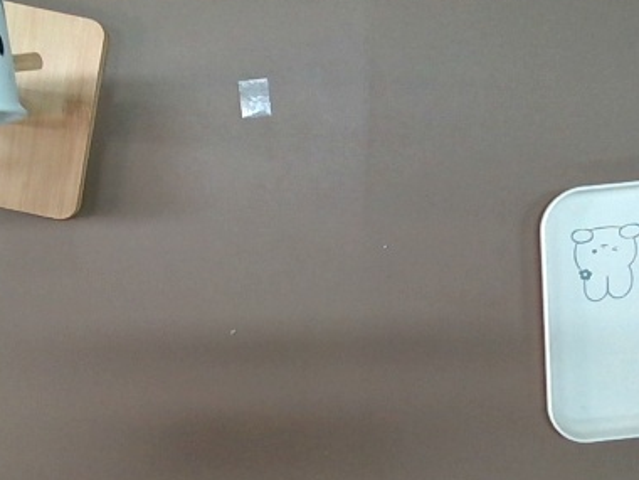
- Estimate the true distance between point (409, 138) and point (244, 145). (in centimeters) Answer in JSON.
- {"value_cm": 13.5}
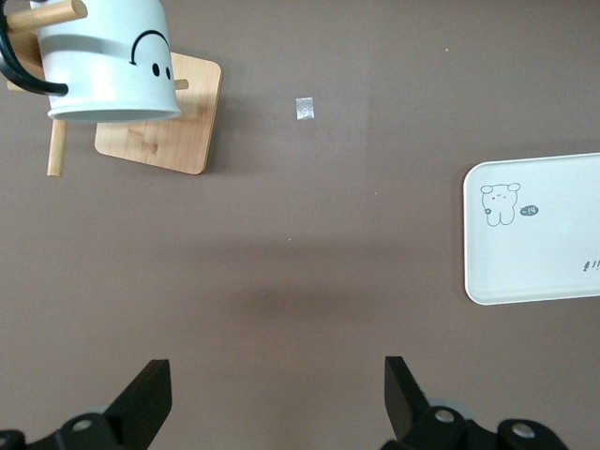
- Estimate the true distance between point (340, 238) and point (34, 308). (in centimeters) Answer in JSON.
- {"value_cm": 49.6}
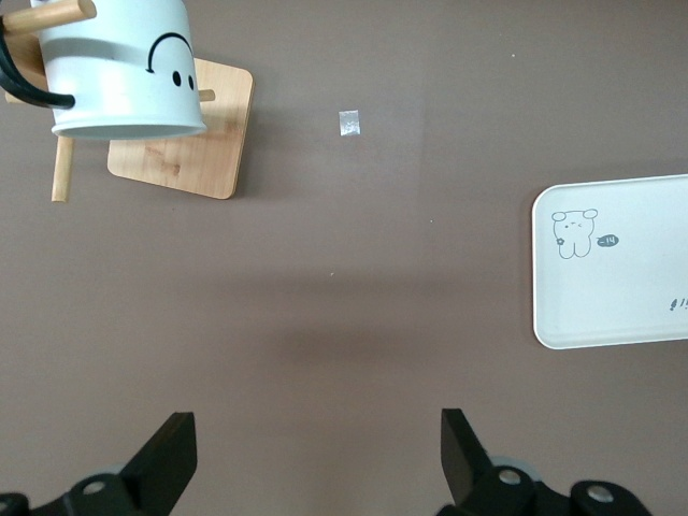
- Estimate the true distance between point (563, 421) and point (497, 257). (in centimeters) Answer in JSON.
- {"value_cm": 25.9}
